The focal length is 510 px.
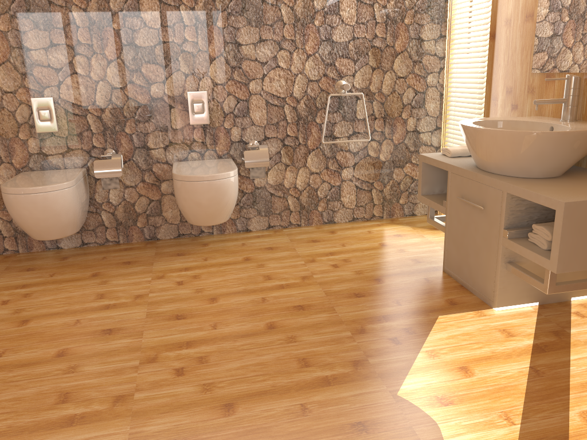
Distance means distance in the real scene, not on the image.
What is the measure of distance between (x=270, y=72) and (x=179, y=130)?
0.67m

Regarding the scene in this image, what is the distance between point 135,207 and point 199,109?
0.74m

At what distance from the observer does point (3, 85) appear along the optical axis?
113 inches

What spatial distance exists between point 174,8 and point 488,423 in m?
2.65

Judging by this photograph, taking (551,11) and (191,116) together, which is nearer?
(551,11)

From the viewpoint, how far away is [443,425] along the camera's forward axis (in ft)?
5.00

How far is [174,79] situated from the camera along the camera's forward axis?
3.05 m

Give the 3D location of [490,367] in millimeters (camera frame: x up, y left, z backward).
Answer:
(-525, -700, -1807)

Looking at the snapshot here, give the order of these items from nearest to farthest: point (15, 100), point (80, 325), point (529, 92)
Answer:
point (80, 325) < point (529, 92) < point (15, 100)

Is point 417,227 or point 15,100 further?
point 417,227

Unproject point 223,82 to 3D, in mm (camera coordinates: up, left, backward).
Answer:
(841, 430, -3114)

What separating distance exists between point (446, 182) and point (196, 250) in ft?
5.03

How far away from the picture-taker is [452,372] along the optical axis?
178cm

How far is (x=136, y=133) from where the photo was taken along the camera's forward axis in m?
3.09

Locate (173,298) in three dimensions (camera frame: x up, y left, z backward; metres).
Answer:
(-0.38, 0.58, -2.45)

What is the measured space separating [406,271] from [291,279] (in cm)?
61

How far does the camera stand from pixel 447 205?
101 inches

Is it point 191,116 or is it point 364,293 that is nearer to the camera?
point 364,293

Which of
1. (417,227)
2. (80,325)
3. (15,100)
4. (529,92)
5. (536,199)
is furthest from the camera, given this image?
(417,227)

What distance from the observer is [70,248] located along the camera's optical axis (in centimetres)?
319

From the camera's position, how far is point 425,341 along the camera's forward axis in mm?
1990

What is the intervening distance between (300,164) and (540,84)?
148 centimetres

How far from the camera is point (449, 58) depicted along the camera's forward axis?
11.1 ft
